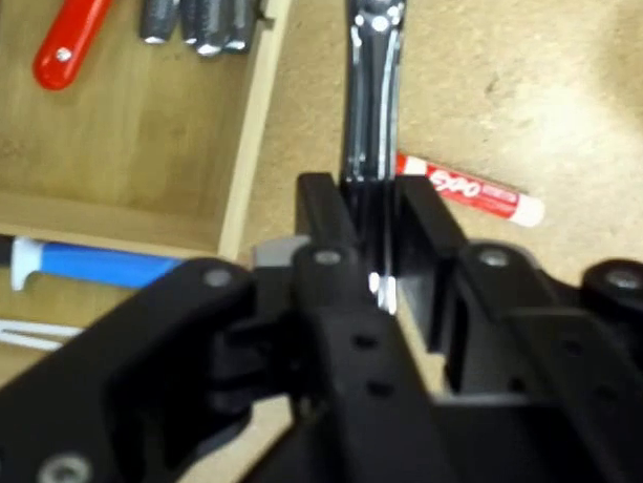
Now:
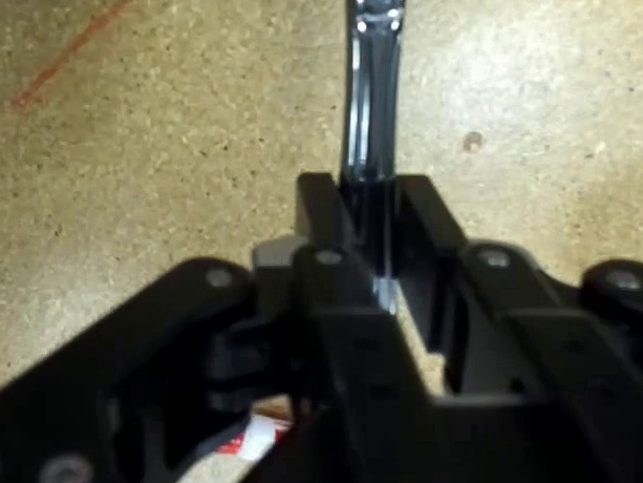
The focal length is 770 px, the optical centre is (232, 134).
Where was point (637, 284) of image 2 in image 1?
on the gripper
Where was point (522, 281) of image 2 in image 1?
on the gripper
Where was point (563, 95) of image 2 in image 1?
out of view
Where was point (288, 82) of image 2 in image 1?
out of view
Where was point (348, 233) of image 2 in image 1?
on the gripper
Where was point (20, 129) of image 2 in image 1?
out of view
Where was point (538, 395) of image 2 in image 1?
on the gripper
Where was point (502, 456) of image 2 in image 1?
on the gripper
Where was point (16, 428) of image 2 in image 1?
on the gripper
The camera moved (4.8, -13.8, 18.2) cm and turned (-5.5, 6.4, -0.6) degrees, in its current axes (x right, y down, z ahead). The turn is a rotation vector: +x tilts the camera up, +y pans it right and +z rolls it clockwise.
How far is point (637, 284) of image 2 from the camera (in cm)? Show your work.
Match in image 1: it moves with the camera, so can't triangulate
Estimated depth ≈ 11.8 cm
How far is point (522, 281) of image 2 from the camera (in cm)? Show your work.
Match in image 1: it moves with the camera, so can't triangulate
Estimated depth ≈ 12.1 cm
